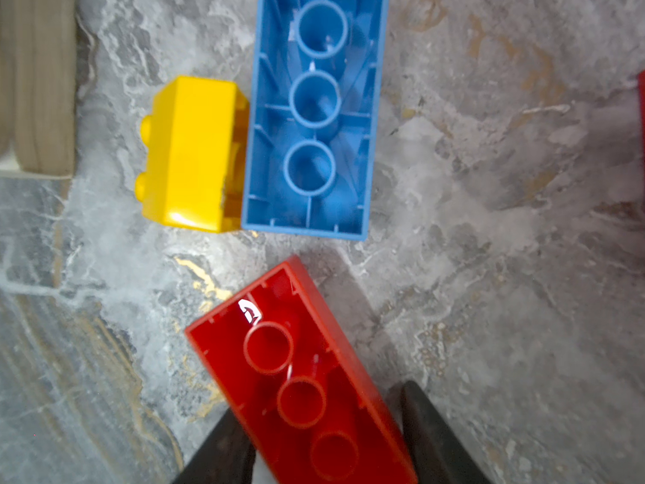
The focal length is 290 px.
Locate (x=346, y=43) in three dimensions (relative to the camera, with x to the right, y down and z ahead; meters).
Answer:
(0.006, -0.047, 0.071)

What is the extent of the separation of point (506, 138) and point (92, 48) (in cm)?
13.8

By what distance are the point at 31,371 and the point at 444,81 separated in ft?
0.550

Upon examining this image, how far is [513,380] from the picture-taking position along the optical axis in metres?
0.096

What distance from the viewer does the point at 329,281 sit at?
0.096 meters

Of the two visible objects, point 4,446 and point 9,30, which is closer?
point 9,30

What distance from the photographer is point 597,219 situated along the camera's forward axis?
9.1cm

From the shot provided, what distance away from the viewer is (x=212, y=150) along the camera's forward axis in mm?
65

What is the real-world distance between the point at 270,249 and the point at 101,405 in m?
0.078

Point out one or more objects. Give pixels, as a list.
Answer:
- upturned red lego (293,383)
- upturned blue lego (316,115)

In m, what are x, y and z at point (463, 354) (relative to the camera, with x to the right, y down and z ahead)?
(0.047, 0.035, 0.096)

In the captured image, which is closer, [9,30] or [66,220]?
[9,30]

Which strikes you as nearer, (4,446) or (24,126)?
(24,126)

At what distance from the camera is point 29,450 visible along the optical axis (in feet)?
0.345

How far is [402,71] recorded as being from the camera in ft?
0.297

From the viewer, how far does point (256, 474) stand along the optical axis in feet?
0.223

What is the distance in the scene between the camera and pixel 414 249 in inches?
3.71

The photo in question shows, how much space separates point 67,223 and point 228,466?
0.090m
